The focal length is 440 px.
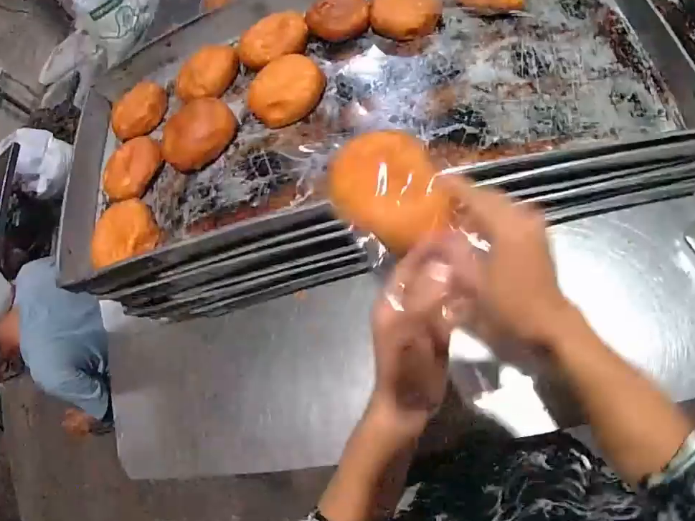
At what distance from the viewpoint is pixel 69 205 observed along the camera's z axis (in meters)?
0.54

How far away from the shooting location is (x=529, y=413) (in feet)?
1.93

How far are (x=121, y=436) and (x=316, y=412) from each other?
1.418 ft

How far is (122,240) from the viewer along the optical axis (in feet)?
1.64

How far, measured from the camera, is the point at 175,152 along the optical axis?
50.1 cm

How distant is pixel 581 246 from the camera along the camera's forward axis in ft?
1.86

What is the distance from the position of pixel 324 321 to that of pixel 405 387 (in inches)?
14.37

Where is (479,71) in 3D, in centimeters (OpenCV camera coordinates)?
(14.9, -23.9, 49.4)

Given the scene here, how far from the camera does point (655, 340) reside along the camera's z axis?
49.5 centimetres

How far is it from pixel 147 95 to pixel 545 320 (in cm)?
60.1

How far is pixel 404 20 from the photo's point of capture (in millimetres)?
516

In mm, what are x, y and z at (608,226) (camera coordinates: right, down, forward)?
(372, -62, 562)

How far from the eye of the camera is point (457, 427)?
538 millimetres

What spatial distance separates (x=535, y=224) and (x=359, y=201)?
0.407 feet

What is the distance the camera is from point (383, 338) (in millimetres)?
306

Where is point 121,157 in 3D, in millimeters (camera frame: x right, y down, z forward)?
(-314, -150, 539)
